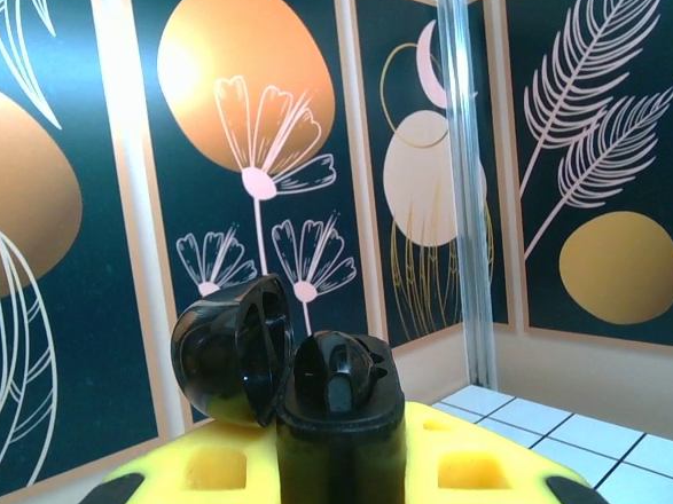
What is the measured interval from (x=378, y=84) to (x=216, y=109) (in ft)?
0.998

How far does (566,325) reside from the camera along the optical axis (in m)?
0.783

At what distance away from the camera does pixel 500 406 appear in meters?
0.764

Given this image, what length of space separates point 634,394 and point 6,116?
916 millimetres

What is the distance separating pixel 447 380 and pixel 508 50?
0.618 m

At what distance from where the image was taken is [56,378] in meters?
0.481

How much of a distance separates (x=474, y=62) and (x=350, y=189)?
14.64 inches

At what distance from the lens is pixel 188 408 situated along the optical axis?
22.33 inches

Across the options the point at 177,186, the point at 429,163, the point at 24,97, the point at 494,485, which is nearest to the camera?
the point at 494,485

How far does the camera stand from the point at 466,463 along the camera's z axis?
70 mm

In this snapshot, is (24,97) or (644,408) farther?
(644,408)

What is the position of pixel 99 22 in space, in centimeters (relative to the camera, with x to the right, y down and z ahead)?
(-26.5, -25.6, 50.7)

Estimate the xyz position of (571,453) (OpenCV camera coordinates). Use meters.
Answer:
(0.320, 0.274, 0.605)

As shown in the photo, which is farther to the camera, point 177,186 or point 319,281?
point 319,281

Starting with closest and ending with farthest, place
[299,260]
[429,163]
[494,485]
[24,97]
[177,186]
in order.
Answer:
[494,485] < [24,97] < [177,186] < [299,260] < [429,163]

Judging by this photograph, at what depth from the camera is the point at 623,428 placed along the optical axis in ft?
2.129

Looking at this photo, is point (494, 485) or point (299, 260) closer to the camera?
point (494, 485)

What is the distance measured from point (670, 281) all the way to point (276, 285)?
75.1cm

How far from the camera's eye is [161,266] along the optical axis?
54.8 cm

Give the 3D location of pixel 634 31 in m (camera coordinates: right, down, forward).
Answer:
(0.429, -0.317, 0.650)

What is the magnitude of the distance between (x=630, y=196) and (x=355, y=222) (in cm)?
41.9

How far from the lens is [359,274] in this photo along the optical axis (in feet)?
2.431

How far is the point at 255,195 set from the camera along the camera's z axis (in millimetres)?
626
